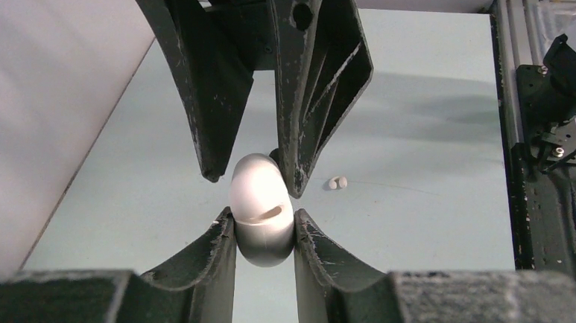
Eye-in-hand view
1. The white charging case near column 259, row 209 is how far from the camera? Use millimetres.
120mm
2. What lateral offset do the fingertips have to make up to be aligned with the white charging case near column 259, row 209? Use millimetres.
Left: 3mm
